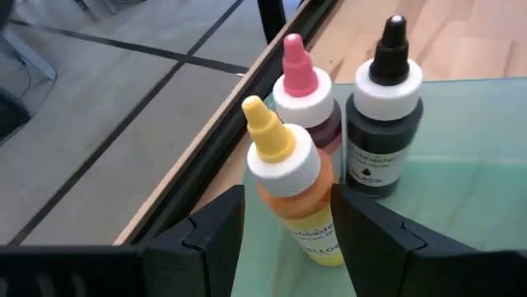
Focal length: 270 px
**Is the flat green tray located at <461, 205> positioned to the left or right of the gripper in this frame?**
right

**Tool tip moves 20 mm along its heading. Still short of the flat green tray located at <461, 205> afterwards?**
yes

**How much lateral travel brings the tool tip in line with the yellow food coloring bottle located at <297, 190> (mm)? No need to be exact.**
right by 2 mm

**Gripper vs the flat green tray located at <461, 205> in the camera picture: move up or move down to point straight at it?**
down

